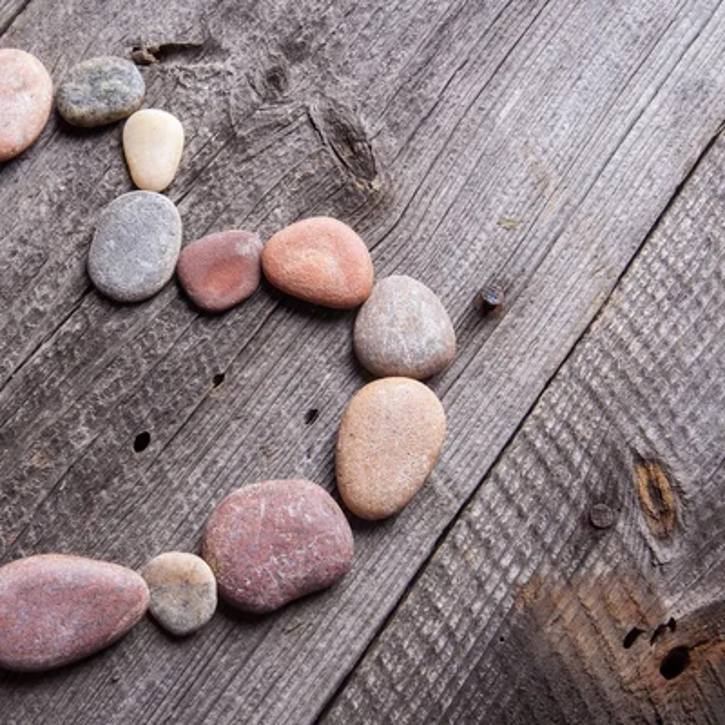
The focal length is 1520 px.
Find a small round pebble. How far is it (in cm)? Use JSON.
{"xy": [135, 247], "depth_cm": 49.6}
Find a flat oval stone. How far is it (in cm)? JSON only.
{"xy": [51, 611], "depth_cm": 47.6}
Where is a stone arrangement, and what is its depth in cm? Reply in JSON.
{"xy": [125, 272], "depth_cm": 49.6}
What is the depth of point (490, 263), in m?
0.507
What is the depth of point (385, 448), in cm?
48.7
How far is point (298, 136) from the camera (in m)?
0.510
